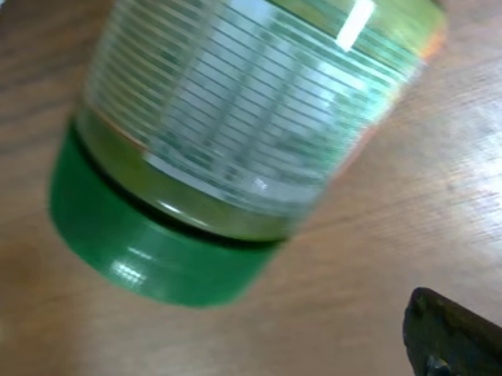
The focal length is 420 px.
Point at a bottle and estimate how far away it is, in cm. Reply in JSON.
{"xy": [274, 29], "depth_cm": 6.9}
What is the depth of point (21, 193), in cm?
16.6
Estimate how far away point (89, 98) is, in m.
0.091
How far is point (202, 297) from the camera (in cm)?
9.9
